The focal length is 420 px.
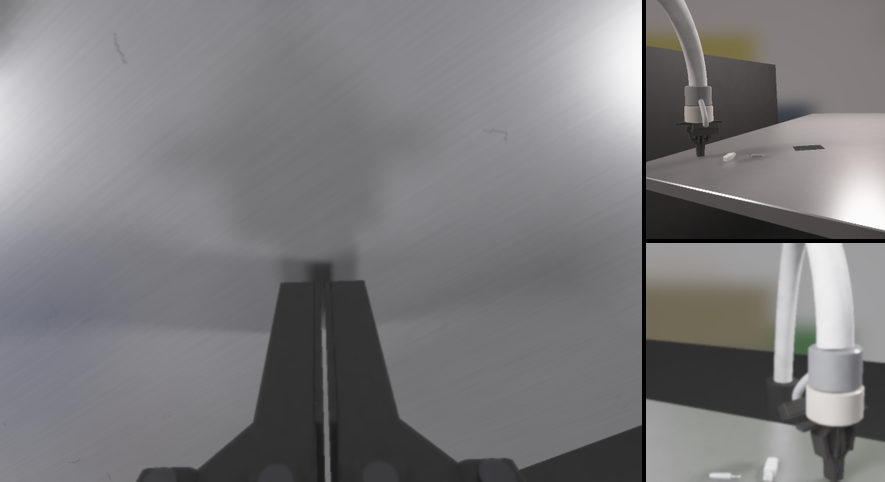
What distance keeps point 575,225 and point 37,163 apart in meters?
0.11

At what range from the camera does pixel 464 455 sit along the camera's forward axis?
0.490 ft

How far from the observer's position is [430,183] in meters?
0.09

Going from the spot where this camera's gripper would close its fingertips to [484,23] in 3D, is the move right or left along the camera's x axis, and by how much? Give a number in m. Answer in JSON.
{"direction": "right", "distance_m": 0.027}

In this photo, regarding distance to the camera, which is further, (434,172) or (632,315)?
(632,315)

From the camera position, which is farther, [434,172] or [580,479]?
[580,479]

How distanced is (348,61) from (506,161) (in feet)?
0.12

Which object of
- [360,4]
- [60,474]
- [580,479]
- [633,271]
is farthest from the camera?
[580,479]

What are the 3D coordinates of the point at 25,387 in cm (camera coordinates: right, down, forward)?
(-8.1, 4.0, 11.4)

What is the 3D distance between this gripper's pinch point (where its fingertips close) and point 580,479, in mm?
435

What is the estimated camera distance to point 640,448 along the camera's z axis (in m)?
0.38

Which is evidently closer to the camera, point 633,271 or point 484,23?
point 484,23

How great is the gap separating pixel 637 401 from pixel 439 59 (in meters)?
0.13

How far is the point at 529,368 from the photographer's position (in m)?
0.12

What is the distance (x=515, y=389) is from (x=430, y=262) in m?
0.06

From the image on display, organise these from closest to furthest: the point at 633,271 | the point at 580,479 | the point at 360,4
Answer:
1. the point at 360,4
2. the point at 633,271
3. the point at 580,479

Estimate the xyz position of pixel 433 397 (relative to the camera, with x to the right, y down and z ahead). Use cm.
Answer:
(3.5, 4.8, 12.8)

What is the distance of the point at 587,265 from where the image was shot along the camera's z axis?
0.336 feet

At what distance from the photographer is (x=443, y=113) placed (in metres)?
0.08

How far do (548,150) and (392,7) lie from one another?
4.3 cm

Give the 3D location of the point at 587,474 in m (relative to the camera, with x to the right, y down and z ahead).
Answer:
(0.250, 0.219, 0.394)

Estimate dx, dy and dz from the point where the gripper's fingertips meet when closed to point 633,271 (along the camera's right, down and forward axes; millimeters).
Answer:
(77, -10, 6)

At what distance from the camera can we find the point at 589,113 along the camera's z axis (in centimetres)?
8.1

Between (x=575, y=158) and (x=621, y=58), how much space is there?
0.062ft

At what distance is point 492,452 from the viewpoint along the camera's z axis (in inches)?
5.86

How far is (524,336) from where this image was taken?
0.12m

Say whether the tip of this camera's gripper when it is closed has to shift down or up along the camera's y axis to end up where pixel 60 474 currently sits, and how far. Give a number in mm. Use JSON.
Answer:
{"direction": "down", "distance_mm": 60}
